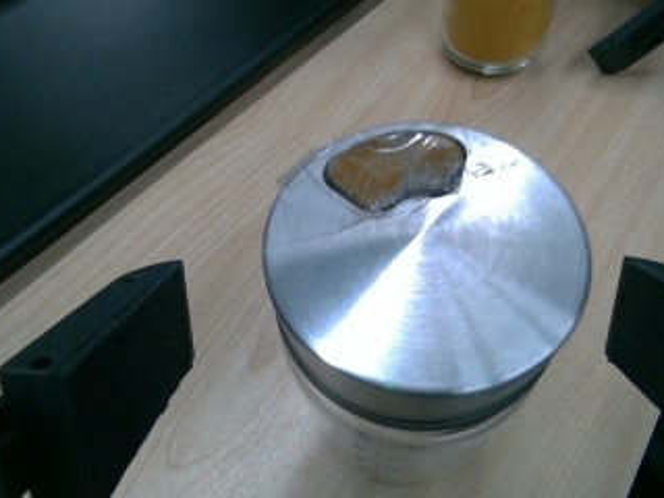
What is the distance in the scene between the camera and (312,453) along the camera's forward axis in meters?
0.130

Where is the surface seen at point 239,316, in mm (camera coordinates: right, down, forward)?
(-31, 23, 156)

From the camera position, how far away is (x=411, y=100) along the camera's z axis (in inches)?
7.97

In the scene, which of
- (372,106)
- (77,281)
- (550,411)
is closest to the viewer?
(550,411)

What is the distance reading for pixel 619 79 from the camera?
0.198 m

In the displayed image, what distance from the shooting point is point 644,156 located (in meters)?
0.172

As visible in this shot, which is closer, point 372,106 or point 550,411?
point 550,411

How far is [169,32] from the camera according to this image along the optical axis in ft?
0.766

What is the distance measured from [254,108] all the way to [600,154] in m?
0.149

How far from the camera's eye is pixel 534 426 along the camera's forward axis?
0.420ft

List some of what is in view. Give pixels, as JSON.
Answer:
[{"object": "brushed metal lid", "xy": [428, 281]}]

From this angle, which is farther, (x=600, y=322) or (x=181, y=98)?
(x=181, y=98)

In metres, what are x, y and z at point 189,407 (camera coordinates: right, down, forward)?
(-0.044, 0.049, 0.140)

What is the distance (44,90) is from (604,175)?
24.7 cm

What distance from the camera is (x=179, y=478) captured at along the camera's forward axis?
0.426ft

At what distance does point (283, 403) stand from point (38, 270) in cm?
10.6

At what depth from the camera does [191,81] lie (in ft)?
0.691
